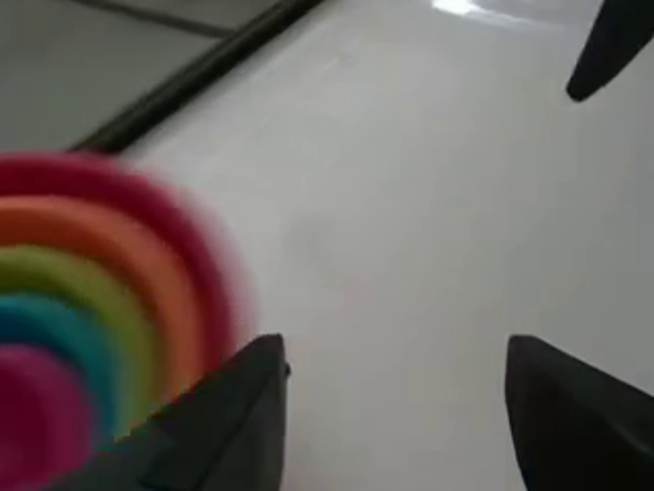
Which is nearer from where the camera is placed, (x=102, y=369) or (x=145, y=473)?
(x=145, y=473)

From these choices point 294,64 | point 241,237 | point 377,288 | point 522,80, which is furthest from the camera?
point 294,64

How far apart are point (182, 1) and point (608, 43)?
8.898ft

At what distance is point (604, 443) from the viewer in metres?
0.074

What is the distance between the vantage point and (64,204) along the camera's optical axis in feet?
0.918

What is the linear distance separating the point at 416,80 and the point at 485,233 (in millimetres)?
167

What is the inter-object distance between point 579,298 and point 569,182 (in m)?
0.089

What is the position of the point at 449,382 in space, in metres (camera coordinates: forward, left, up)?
(0.303, -0.057, -0.063)

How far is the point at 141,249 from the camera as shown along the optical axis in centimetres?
25.3

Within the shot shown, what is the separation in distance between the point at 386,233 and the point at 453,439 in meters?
0.134

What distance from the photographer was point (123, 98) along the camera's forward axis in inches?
87.11

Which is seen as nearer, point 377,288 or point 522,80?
point 377,288

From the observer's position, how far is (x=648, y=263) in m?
0.332

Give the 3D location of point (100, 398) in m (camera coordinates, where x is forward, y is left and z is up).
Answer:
(0.240, 0.082, -0.055)

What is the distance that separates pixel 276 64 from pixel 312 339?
28.0 centimetres

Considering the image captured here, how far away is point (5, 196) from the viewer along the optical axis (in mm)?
293

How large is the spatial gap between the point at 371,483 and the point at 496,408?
65mm

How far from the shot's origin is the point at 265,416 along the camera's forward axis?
0.087 m

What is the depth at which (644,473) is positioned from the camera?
0.215 ft

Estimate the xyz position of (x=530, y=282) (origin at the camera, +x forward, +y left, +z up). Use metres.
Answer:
(0.336, -0.105, -0.019)

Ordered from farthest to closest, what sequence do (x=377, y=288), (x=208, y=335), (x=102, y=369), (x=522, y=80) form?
(x=522, y=80) > (x=377, y=288) > (x=102, y=369) > (x=208, y=335)

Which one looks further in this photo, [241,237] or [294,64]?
[294,64]

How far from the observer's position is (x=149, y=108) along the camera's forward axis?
0.491m
